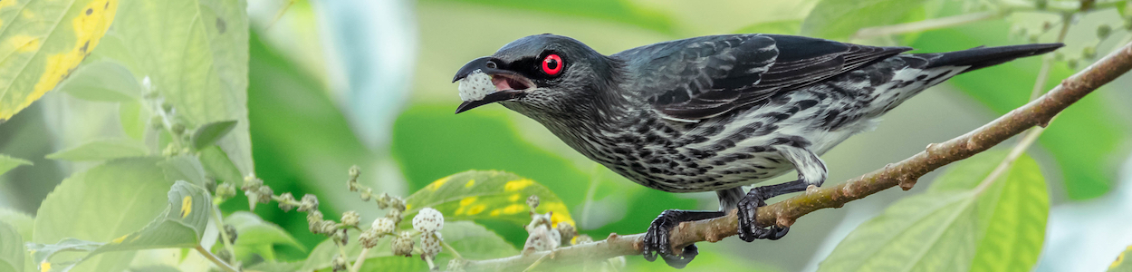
In the actual world, the thin twig near (925, 25) is how far from the pale green leaf near (485, 198), in cm?
Answer: 16.7
I'm curious how wide the thin twig near (925, 25) is. Use cm.
Answer: 0.3
how far away is the thin twig near (925, 25) from the camera in this shot
Use cm.
Answer: 31.5
